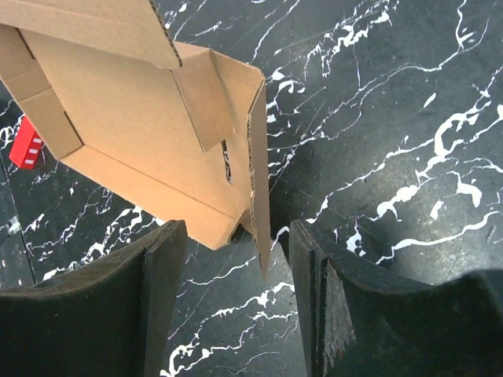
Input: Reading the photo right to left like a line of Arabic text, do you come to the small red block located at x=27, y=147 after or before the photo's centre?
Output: after
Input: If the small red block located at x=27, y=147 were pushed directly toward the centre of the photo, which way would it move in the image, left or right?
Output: right
